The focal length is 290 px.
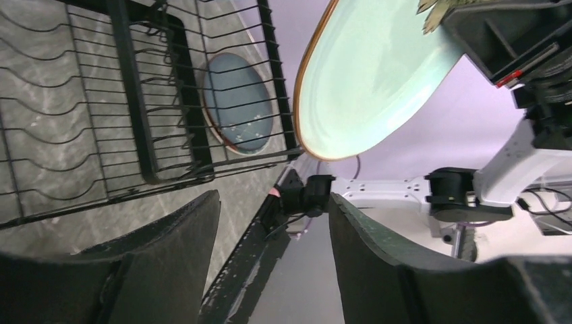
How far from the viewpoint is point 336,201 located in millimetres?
129

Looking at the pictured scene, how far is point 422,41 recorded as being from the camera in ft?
0.762

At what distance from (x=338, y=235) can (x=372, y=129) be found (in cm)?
15.7

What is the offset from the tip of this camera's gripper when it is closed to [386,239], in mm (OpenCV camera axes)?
(36, 5, -64)

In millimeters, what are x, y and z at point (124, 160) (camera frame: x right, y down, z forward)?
(-243, -4, 438)

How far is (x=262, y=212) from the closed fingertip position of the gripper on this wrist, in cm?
52.8

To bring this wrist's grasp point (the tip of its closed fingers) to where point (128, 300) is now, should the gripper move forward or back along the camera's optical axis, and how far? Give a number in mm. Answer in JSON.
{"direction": "back", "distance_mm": 86}

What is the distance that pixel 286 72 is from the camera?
836 millimetres

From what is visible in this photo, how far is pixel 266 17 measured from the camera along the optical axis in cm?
37.7

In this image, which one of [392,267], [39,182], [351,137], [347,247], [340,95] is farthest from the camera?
[39,182]

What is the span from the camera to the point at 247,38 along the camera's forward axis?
29.20 inches

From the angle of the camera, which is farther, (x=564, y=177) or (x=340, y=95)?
(x=564, y=177)

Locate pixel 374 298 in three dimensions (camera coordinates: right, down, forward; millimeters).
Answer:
(22, 34, 73)

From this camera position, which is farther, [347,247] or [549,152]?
[549,152]

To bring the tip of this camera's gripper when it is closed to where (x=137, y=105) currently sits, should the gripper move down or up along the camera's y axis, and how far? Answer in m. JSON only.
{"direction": "up", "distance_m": 0.060}

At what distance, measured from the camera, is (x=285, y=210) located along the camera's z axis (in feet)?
2.321

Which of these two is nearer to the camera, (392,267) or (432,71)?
(392,267)

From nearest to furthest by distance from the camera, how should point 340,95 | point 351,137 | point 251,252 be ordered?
1. point 340,95
2. point 351,137
3. point 251,252

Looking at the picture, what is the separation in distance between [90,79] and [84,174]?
0.456 feet

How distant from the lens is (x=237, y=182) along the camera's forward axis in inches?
24.59

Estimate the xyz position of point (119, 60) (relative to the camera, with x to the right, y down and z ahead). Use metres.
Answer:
(-0.124, -0.077, 0.216)

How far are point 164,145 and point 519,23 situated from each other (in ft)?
1.588

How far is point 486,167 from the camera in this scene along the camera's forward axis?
0.484 metres

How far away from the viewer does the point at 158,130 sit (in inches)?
19.43

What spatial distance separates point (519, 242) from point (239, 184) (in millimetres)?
1105

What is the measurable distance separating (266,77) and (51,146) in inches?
20.69

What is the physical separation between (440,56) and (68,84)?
17.95 inches
